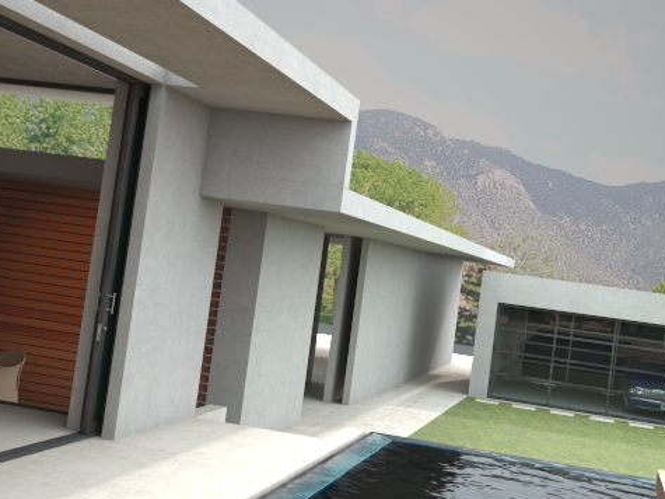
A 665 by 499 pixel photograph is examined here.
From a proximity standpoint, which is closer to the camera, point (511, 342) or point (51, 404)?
point (51, 404)

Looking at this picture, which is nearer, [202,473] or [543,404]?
[202,473]

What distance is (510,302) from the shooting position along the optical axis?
1088 inches

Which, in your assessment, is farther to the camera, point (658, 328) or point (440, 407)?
point (658, 328)

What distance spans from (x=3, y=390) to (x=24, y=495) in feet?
20.7

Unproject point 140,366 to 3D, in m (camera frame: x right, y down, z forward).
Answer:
(-1.81, 1.09, 11.70)

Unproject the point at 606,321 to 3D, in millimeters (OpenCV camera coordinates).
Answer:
(5956, 1543, 27316)

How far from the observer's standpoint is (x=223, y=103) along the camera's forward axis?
12.2m

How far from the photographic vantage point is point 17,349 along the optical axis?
15.0 m

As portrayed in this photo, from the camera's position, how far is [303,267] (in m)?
17.5

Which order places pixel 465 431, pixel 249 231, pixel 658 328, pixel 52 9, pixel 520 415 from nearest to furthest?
pixel 52 9 → pixel 249 231 → pixel 465 431 → pixel 520 415 → pixel 658 328

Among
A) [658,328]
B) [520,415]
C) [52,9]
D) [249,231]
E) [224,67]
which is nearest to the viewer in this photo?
[52,9]

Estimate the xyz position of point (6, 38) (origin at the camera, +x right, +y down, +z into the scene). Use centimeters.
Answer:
(-260, -168, 969)

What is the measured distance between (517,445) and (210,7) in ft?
44.6

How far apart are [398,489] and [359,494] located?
593 mm

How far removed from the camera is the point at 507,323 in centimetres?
2776

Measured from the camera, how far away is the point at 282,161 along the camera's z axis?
1253cm

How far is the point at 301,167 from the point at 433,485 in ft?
11.1

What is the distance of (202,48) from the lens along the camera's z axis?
352 inches

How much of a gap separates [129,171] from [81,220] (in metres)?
5.09

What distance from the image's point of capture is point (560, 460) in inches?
743

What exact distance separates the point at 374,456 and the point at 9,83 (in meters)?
5.30

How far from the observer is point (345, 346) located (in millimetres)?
23055
